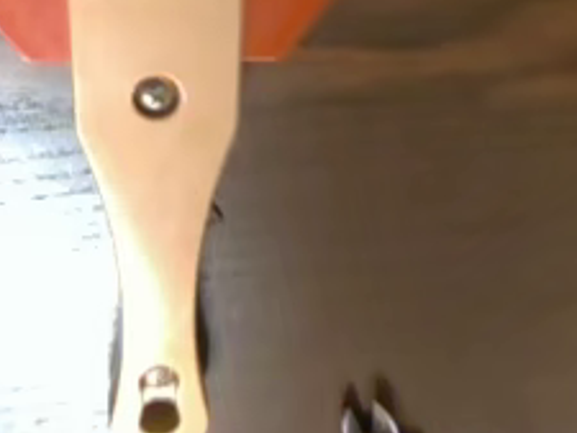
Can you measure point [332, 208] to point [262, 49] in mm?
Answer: 51 mm
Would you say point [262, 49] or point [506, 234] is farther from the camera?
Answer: point [506, 234]
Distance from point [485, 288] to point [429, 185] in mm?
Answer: 39 mm
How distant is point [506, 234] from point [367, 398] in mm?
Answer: 63 mm
